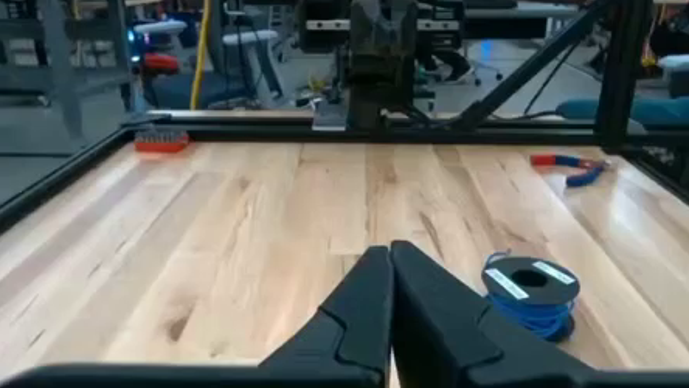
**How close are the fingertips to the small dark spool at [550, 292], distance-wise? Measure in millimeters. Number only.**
279

